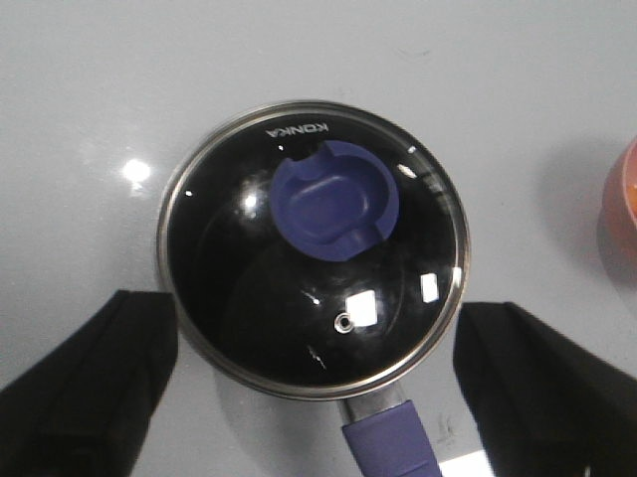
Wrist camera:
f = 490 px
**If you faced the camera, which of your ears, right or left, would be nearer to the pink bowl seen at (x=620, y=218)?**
Left.

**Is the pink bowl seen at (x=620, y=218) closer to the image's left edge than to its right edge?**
No.

